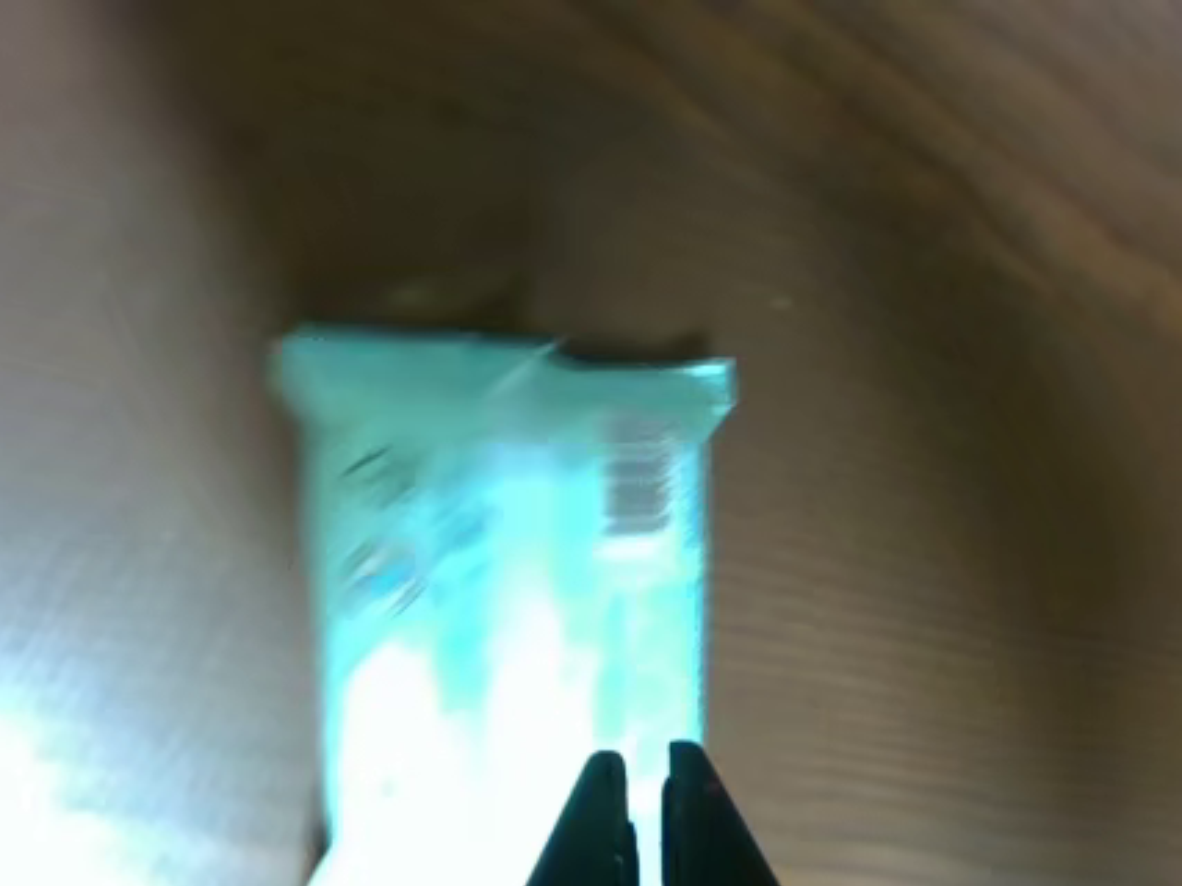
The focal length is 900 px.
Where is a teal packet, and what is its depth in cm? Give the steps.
Pixel: (499, 582)
Edges: (320, 661), (705, 649)
Size in the image = √((705 − 320)² + (661 − 649)²) = 385 px
Actual size ≈ 8.2 cm
Distance from the camera = focal length × actual size ÷ size in the image = 900 × 8.2 ÷ 385 = 19.2 cm
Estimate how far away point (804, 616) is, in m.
0.21
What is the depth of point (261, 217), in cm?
15.9
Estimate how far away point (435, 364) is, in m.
0.17
